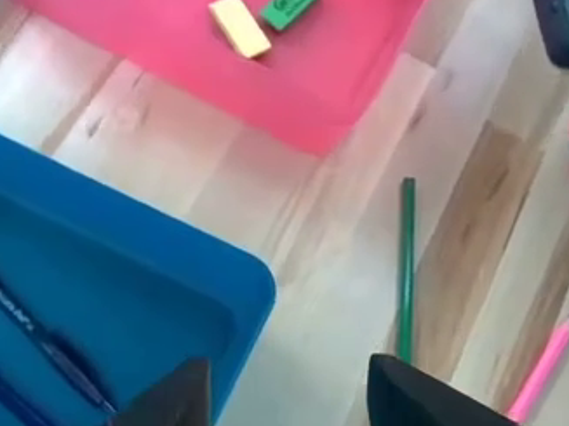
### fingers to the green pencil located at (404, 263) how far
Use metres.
around 0.243 metres

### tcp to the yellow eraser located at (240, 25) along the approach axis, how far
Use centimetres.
around 30.3 centimetres

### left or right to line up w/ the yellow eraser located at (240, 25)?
left

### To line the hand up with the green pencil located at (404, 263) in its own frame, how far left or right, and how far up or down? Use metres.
right: 0.082 metres; down: 0.047 metres

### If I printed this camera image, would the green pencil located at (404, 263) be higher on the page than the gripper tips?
yes

